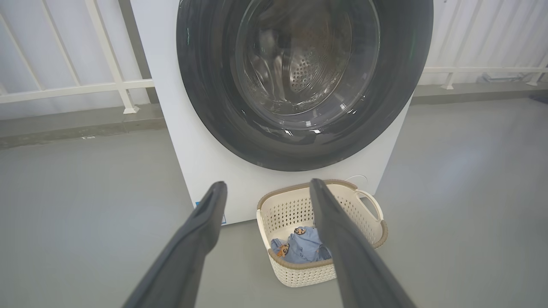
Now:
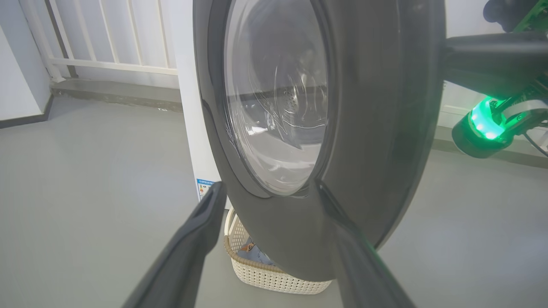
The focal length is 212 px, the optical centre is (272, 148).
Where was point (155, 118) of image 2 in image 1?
[83, 151]
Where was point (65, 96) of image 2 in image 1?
out of view
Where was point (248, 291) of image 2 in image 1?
[302, 293]
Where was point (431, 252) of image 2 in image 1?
[416, 190]
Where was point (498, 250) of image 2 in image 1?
[455, 171]
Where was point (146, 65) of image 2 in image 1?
[47, 89]
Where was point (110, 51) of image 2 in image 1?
out of view
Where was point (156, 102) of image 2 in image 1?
[75, 131]
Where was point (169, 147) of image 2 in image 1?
[122, 180]
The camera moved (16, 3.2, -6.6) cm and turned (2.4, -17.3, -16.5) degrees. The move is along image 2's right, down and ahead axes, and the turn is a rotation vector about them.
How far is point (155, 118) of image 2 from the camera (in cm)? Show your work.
In image 1: (83, 151)
Lens distortion: too large to triangulate
Depth by eye ≈ 126.7 cm
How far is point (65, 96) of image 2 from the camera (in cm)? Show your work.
In image 1: out of view, so can't triangulate
Depth by eye ≈ 148.3 cm
